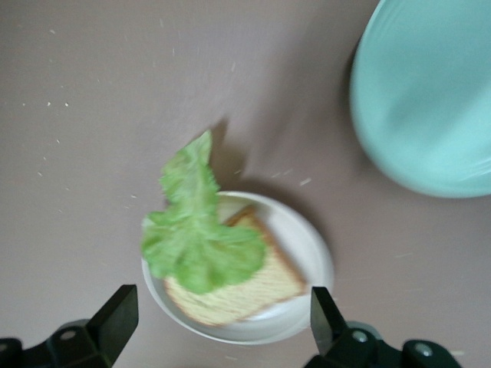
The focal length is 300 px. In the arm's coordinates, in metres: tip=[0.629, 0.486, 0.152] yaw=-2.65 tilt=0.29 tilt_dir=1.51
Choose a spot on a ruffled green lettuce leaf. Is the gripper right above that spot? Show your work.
Ruffled green lettuce leaf: at (198, 241)
Spot straight below the gripper: (255, 198)
Error right in the image ≈ -0.042 m
Error up in the image ≈ -0.017 m
Image right, in the arm's axes = (cos(yaw), sin(yaw)) = (cos(-2.65), sin(-2.65)) = (-0.882, -0.472)
Image up, in the arm's axes = (-sin(yaw), cos(yaw)) = (0.472, -0.882)
Move = error right × image right + error up × image up = -0.042 × (-0.882, -0.472) + (-0.017) × (0.472, -0.882) = (0.029, 0.035) m
New position = tip + move = (0.629, 0.486) + (0.029, 0.035) = (0.658, 0.521) m
Distance to move = √(0.029² + 0.035²) = 0.045 m
Lined up (within 0.02 m)? 0.045 ≥ 0.02, so no
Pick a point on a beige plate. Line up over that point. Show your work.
Beige plate: at (308, 253)
Spot straight below the gripper: (255, 198)
Error right in the image ≈ 0.055 m
Error up in the image ≈ -0.061 m
Image right, in the arm's axes = (cos(yaw), sin(yaw)) = (cos(-2.65), sin(-2.65)) = (-0.882, -0.472)
Image up, in the arm's axes = (-sin(yaw), cos(yaw)) = (0.472, -0.882)
Move = error right × image right + error up × image up = 0.055 × (-0.882, -0.472) + (-0.061) × (0.472, -0.882) = (-0.077, 0.028) m
New position = tip + move = (0.629, 0.486) + (-0.077, 0.028) = (0.552, 0.514) m
Distance to move = √((-0.077)² + 0.028²) = 0.082 m
Lined up before the move (within 0.02 m)? 0.082 ≥ 0.02, so no
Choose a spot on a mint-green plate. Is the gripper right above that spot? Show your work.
Mint-green plate: at (429, 100)
Spot straight below the gripper: (255, 198)
Error right in the image ≈ 0.147 m
Error up in the image ≈ 0.090 m
Image right, in the arm's axes = (cos(yaw), sin(yaw)) = (cos(-2.65), sin(-2.65)) = (-0.882, -0.472)
Image up, in the arm's axes = (-sin(yaw), cos(yaw)) = (0.472, -0.882)
Move = error right × image right + error up × image up = 0.147 × (-0.882, -0.472) + 0.090 × (0.472, -0.882) = (-0.087, -0.149) m
New position = tip + move = (0.629, 0.486) + (-0.087, -0.149) = (0.542, 0.337) m
Distance to move = √((-0.087)² + (-0.149)²) = 0.173 m
Lined up (within 0.02 m)? 0.173 ≥ 0.02, so no
